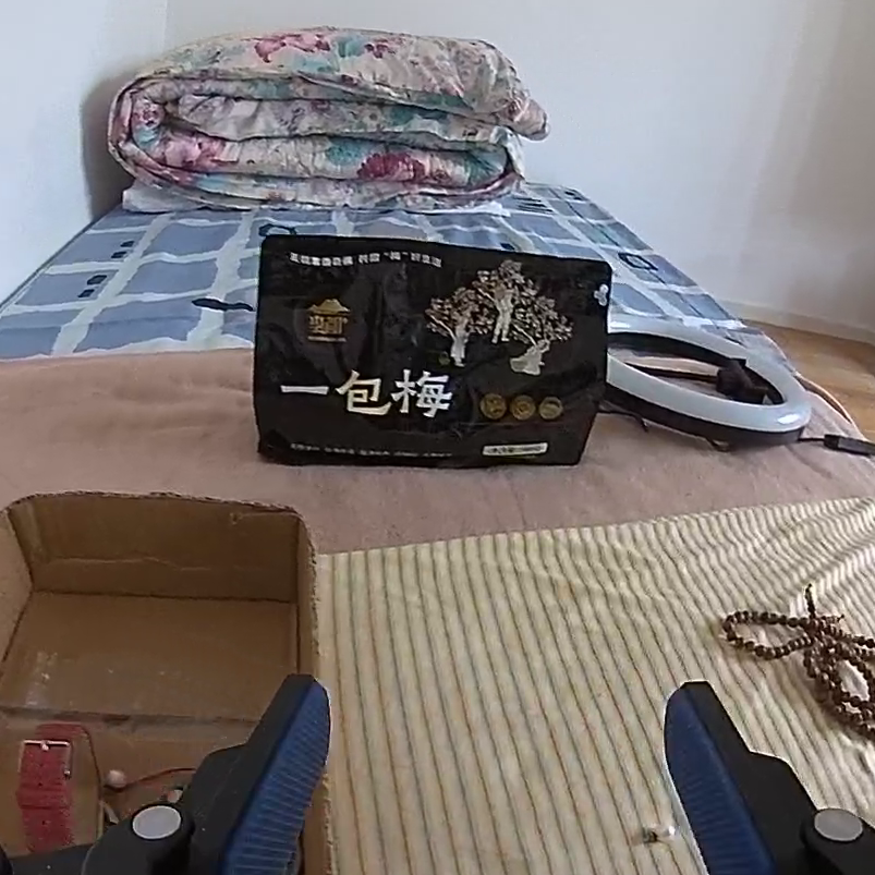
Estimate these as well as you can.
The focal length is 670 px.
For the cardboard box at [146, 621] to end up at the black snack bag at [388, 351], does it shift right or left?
right
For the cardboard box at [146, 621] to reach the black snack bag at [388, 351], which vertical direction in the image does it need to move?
up
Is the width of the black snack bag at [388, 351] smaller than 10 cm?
Nope
